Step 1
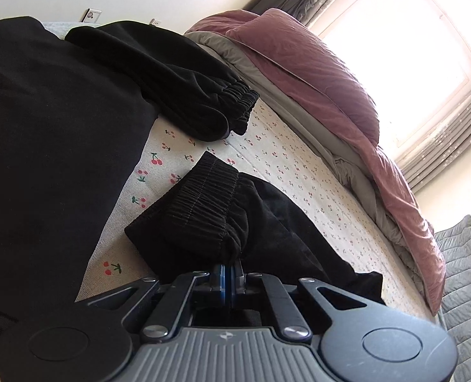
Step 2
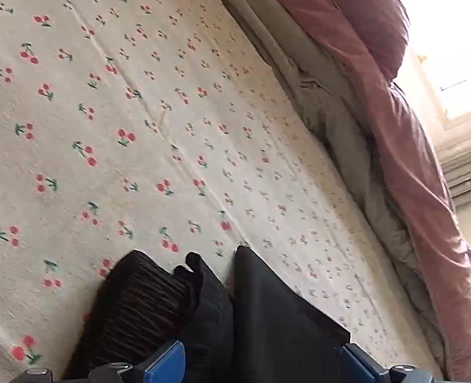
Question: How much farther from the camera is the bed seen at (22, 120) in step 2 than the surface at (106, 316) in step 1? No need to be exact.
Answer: 0.12 meters.

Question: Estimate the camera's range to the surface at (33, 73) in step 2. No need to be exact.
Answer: 0.20 meters.

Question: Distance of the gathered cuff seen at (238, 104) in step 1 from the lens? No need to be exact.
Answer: 0.32 meters.

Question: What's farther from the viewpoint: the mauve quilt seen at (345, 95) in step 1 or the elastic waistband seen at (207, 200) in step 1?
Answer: The mauve quilt.

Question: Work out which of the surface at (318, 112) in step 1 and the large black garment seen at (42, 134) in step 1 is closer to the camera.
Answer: The large black garment seen at (42, 134) in step 1.

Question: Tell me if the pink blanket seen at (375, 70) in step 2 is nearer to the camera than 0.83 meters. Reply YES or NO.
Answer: YES.

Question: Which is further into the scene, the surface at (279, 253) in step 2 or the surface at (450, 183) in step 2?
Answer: The surface at (450, 183) in step 2.

